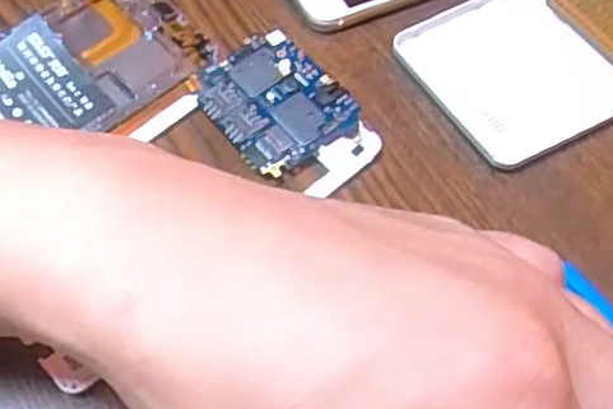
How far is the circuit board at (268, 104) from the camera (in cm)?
27.7
